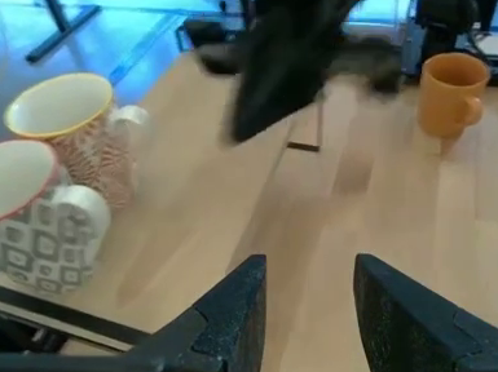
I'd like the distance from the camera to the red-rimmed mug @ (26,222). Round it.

~11 inches

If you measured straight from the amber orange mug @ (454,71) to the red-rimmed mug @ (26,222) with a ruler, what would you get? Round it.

~24 inches

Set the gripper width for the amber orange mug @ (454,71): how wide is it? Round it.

~3 inches

